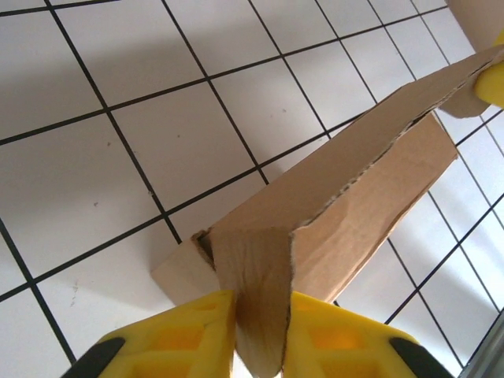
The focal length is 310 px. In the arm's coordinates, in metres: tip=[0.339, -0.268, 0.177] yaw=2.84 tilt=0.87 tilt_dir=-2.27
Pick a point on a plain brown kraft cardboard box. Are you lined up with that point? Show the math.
Plain brown kraft cardboard box: pixel (302, 214)
Spot straight below the gripper: (164, 297)
Error right in the image ≈ -0.004 m
Error up in the image ≈ 0.020 m
Image right, in the arm's axes = (cos(yaw), sin(yaw)) = (cos(2.84), sin(2.84)) = (-0.955, 0.297)
Image up, in the arm's axes = (-sin(yaw), cos(yaw)) = (-0.297, -0.955)
Move = error right * image right + error up * image up = -0.004 * (-0.955, 0.297) + 0.020 * (-0.297, -0.955) = (-0.002, -0.020) m
Goal = tip + move = (0.339, -0.268) + (-0.002, -0.020) = (0.337, -0.288) m
Distance to move = sqrt((-0.002)^2 + (-0.020)^2) = 0.02010 m
Lined up (within 0.02 m)? 0.02010 >= 0.02, so no
